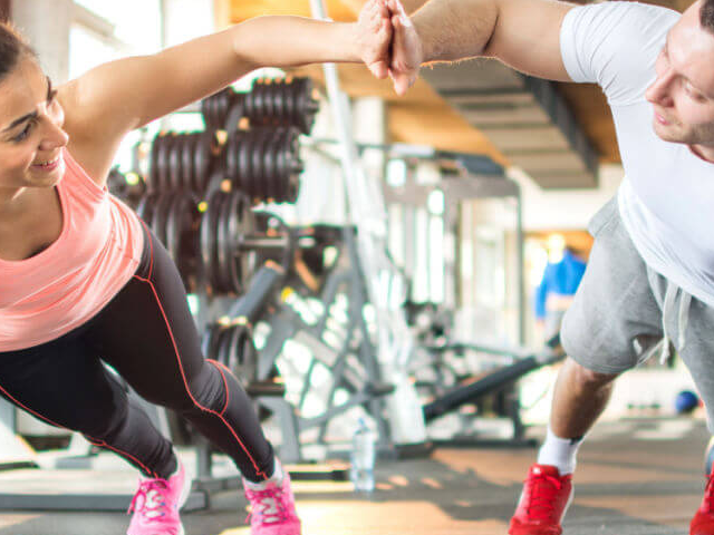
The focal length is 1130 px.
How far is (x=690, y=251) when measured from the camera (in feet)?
5.69

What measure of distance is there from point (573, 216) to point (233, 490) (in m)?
12.0

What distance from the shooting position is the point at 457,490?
3.75 m

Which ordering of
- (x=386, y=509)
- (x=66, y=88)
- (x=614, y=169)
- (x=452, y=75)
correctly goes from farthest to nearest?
(x=614, y=169), (x=452, y=75), (x=386, y=509), (x=66, y=88)

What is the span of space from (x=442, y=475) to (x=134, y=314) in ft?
8.95

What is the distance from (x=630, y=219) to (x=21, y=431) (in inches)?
164

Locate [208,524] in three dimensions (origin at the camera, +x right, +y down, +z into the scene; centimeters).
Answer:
(-37, 64, 281)

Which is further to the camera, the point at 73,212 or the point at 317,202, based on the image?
the point at 317,202

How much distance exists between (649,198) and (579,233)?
16769 millimetres

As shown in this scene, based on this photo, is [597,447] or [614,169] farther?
[614,169]

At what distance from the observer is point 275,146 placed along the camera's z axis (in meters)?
4.25

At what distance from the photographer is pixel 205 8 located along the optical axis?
7738 mm

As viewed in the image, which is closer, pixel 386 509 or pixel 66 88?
pixel 66 88

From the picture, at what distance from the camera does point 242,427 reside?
2.15 m

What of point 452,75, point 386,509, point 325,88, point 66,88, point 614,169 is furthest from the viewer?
point 614,169

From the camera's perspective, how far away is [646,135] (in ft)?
5.36

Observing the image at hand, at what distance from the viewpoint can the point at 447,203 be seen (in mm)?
8022

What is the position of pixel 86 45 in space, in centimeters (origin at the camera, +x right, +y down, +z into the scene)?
(-169, -139, 711)

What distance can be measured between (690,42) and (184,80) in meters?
0.68

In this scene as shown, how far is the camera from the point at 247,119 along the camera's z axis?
4473 mm

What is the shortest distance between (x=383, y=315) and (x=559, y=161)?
24.5 ft

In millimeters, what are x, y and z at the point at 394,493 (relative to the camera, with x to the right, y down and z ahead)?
(123, 743, 3687)

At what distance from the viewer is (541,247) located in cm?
1945
